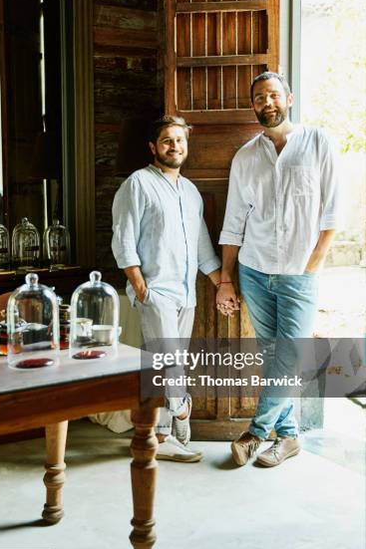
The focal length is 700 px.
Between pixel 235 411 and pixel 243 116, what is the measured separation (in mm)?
1671

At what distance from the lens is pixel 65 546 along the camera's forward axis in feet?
8.99

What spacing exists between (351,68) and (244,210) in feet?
9.91

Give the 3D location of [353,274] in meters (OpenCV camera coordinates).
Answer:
(1.59, 0.00, 6.52)

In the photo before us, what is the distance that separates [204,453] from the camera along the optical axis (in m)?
3.79

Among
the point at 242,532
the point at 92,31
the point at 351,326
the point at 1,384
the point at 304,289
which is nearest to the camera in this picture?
the point at 1,384

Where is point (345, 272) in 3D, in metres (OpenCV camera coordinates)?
(1.52, -0.02, 6.53)

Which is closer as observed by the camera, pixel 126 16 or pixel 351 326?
pixel 126 16

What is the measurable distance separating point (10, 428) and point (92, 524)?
3.57ft

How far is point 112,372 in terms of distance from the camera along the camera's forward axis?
2.18 meters

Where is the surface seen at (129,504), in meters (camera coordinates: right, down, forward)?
(-0.24, 1.02, 3.12)

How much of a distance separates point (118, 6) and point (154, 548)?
3374mm

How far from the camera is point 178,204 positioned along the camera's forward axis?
3707mm

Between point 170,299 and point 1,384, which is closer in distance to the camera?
point 1,384

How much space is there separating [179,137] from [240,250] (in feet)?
2.27

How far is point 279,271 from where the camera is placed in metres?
3.58

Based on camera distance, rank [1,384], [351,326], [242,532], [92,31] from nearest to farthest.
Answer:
[1,384], [242,532], [92,31], [351,326]

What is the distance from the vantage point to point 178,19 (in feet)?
12.6

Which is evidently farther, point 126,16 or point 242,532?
point 126,16

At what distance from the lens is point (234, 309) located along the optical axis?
390 centimetres

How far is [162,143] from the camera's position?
3.68 meters

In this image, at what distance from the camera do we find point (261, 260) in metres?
3.64

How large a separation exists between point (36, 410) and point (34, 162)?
9.40 ft
